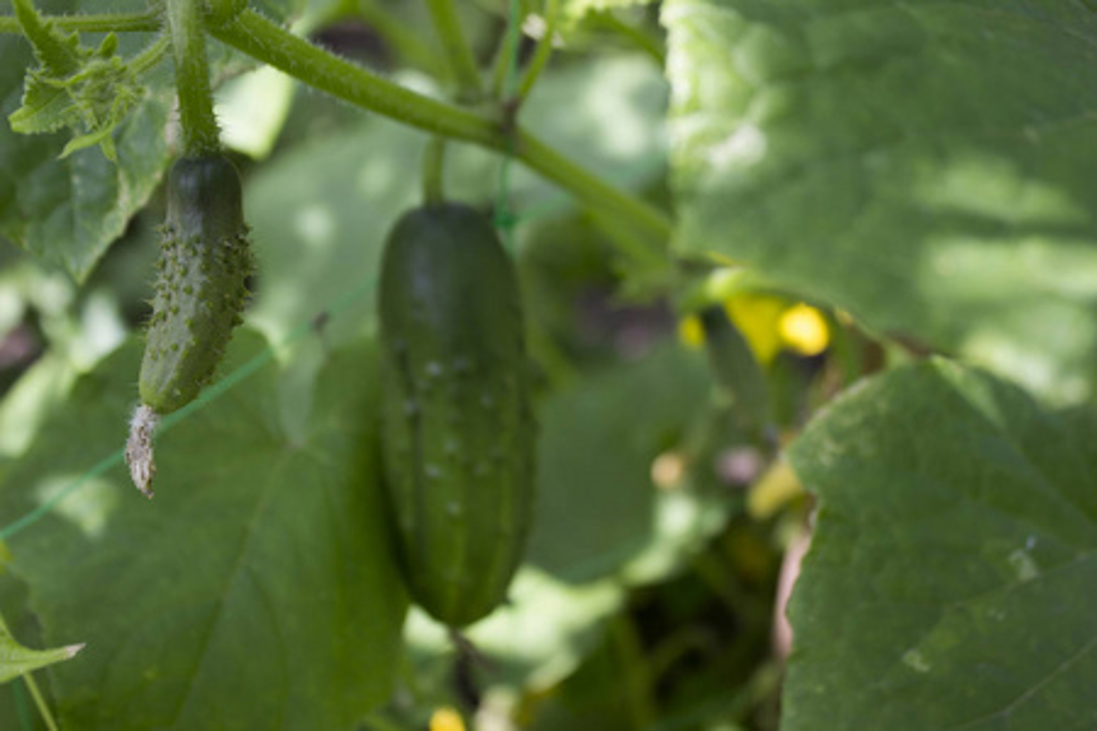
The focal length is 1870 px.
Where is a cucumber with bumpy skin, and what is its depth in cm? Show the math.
Location: (457, 408)
Edges: (442, 203), (466, 622)
Apparent size = √((466 − 442)² + (622 − 203)²) = 420 px
Actual size ≈ 10.0 cm
Distance from the camera = focal length × actual size / apparent size = 1870 × 10.0 / 420 = 44.5 cm
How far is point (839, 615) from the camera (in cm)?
38.5
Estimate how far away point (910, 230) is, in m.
0.32
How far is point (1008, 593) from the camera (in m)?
0.39
